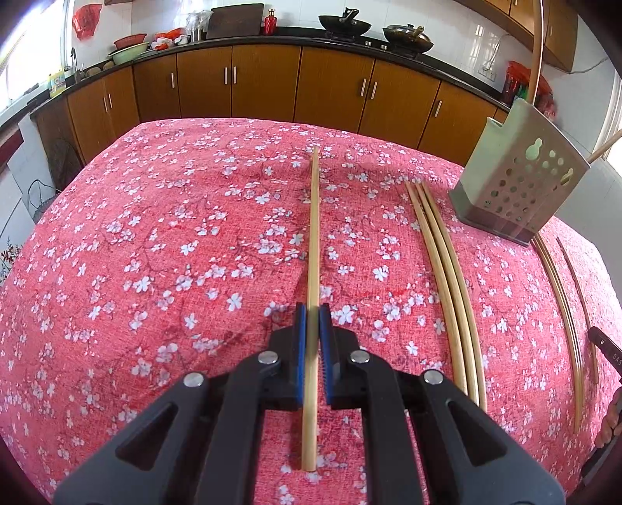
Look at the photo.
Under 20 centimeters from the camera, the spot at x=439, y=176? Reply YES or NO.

NO

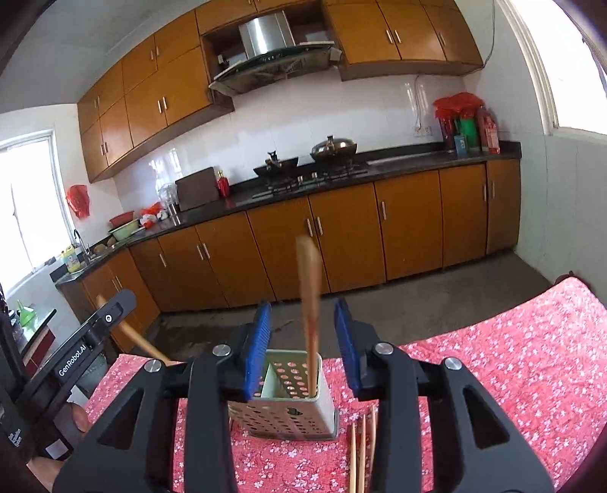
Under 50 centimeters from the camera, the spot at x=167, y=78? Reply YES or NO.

NO

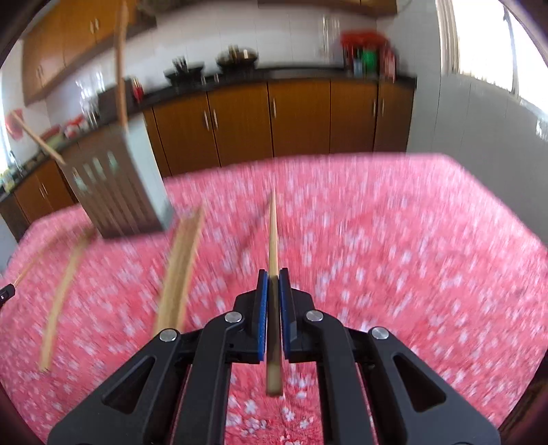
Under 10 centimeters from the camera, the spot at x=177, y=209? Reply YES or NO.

NO

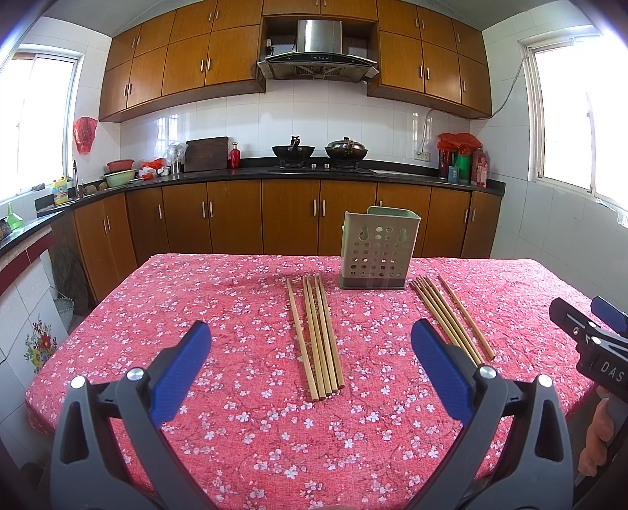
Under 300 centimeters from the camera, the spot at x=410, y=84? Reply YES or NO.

YES

